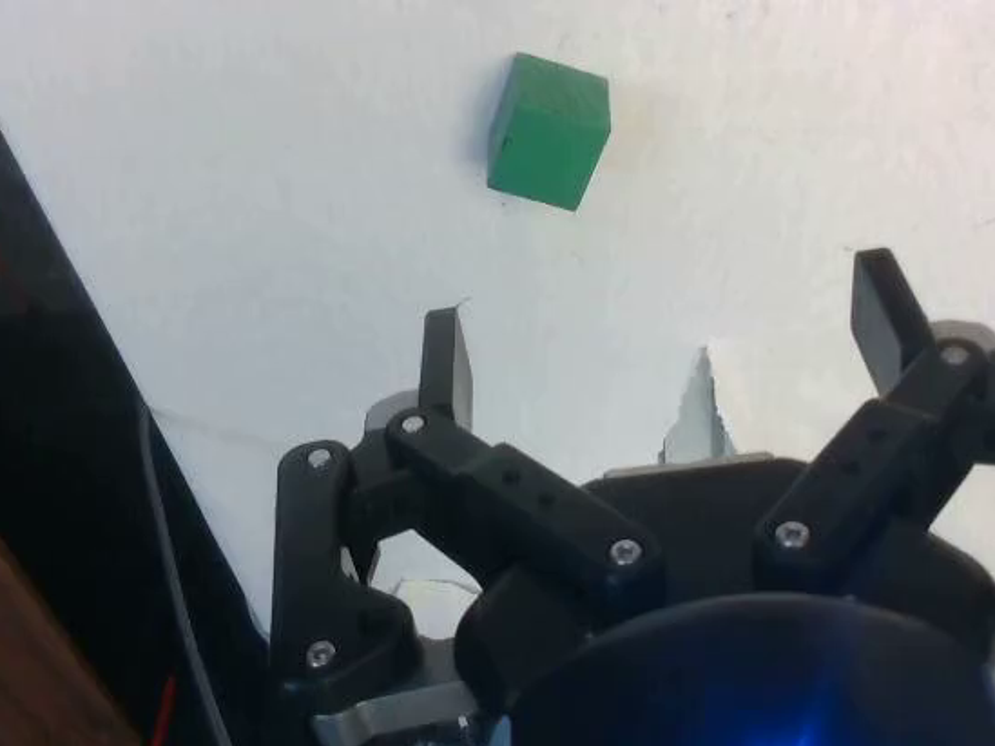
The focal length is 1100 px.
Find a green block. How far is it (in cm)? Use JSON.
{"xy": [550, 129], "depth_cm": 52.9}
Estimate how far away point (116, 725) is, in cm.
113.6
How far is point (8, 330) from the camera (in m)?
1.188
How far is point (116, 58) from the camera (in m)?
0.564
